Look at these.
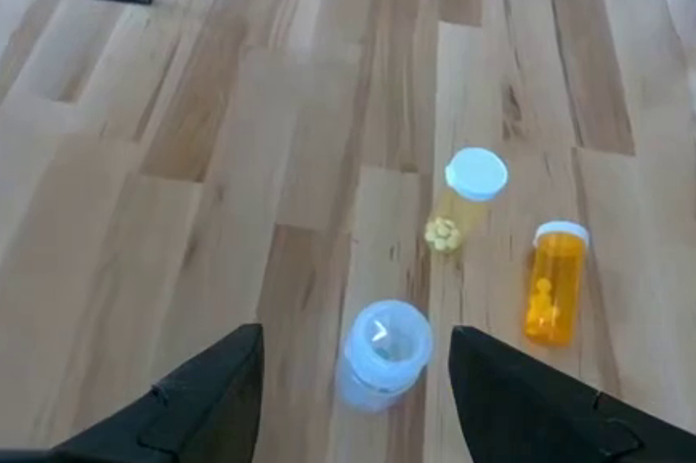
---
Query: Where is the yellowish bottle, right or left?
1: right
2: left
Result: 1
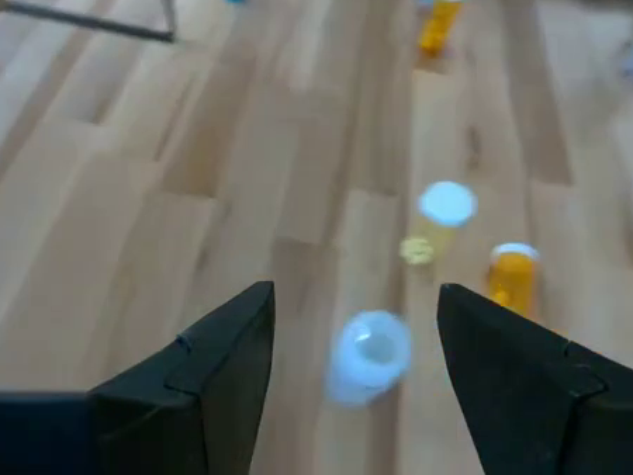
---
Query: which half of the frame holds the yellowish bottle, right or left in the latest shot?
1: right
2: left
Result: 1
